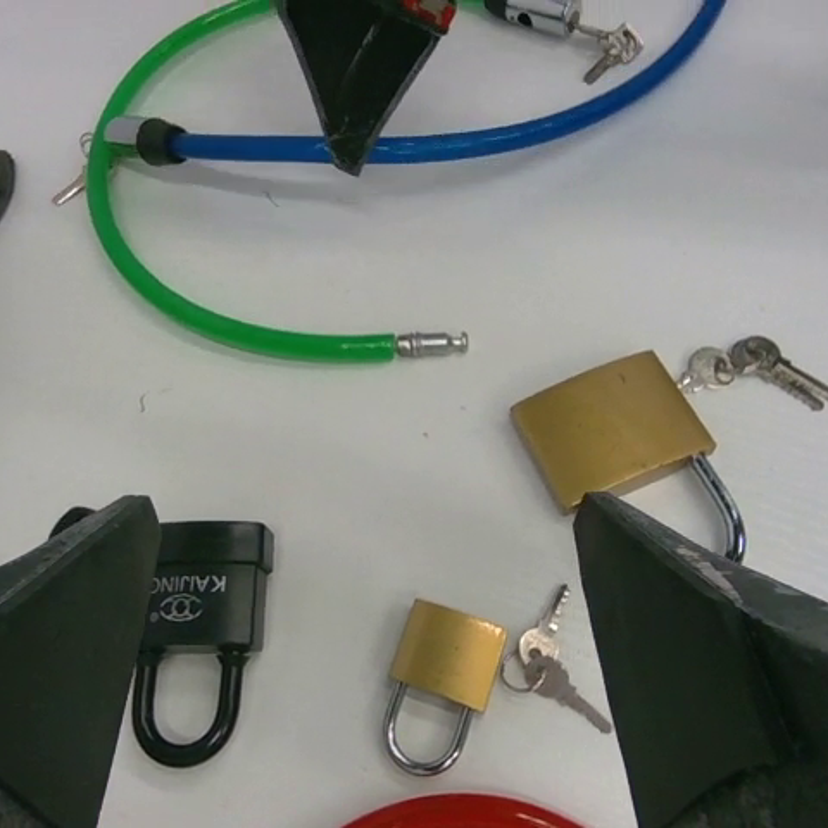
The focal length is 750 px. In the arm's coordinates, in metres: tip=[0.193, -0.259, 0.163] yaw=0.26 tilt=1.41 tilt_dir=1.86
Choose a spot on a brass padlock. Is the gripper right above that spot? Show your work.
Brass padlock: pixel (449, 651)
Where the gripper would land: (438, 660)
Error right in the picture ≈ 0.004 m
Error up in the picture ≈ 0.003 m
Picture right, in the arm's axes = (cos(yaw), sin(yaw)) = (cos(0.26), sin(0.26)) = (0.966, 0.257)
Picture up, in the arm's axes = (-sin(yaw), cos(yaw)) = (-0.257, 0.966)
Move = error right × picture right + error up × picture up = 0.004 × (0.966, 0.257) + 0.003 × (-0.257, 0.966) = (0.003, 0.004) m
Goal = tip + move = (0.193, -0.259) + (0.003, 0.004) = (0.196, -0.255) m
Length of the move = √(0.003² + 0.004²) = 0.005 m
Lined up (within 0.02 m)? 0.005 < 0.02, so yes
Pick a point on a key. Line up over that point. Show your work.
Key: pixel (551, 682)
Where the gripper would land: (438, 660)
Error right in the picture ≈ 0.039 m
Error up in the picture ≈ -0.007 m
Picture right, in the arm's axes = (cos(yaw), sin(yaw)) = (cos(0.26), sin(0.26)) = (0.966, 0.257)
Picture up, in the arm's axes = (-sin(yaw), cos(yaw)) = (-0.257, 0.966)
Move = error right × picture right + error up × picture up = 0.039 × (0.966, 0.257) + (-0.007) × (-0.257, 0.966) = (0.039, 0.003) m
Goal = tip + move = (0.193, -0.259) + (0.039, 0.003) = (0.232, -0.256) m
Length of the move = √(0.039² + 0.003²) = 0.039 m
Lined up before moving (within 0.02 m)? 0.039 ≥ 0.02, so no
